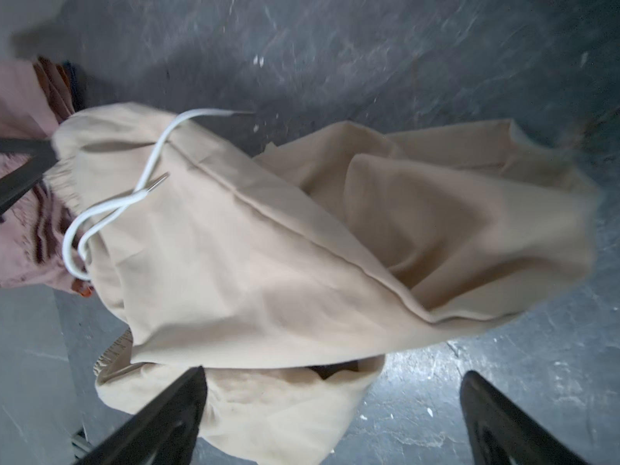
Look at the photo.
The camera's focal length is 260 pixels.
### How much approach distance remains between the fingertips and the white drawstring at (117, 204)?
approx. 14.6cm

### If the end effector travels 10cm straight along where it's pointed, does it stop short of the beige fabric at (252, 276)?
no

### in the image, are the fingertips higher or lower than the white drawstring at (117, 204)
lower

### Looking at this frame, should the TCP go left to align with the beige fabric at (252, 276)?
yes

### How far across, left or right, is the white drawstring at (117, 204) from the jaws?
left: 17.9cm

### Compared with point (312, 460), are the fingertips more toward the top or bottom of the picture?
top

